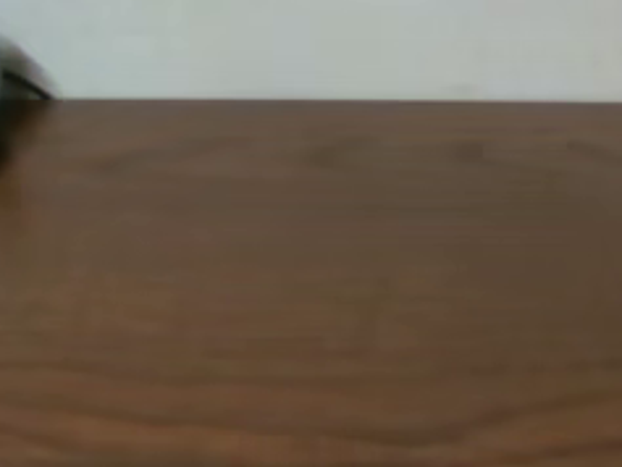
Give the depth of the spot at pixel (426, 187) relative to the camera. ~50.1 centimeters
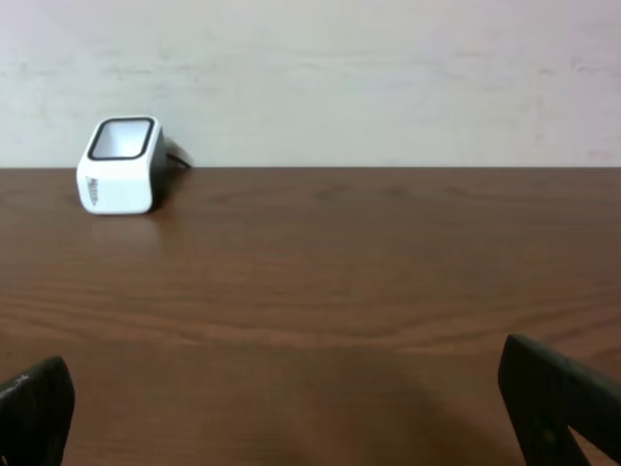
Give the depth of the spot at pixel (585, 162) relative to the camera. ~60.7 centimeters
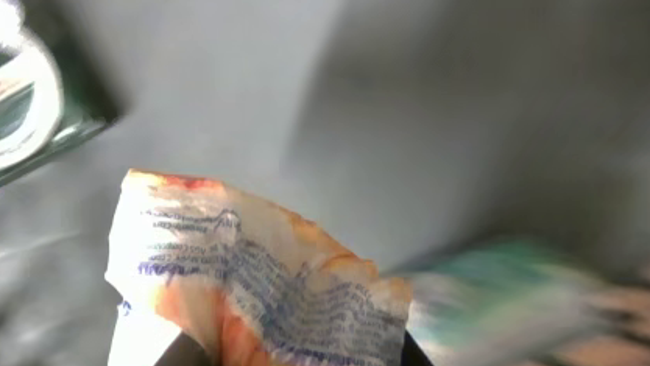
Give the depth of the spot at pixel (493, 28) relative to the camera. ~23.6 centimeters
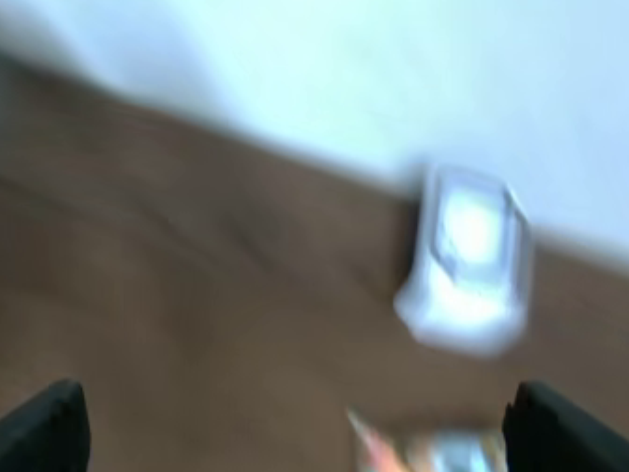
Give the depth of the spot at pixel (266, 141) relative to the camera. ~58.8 centimeters
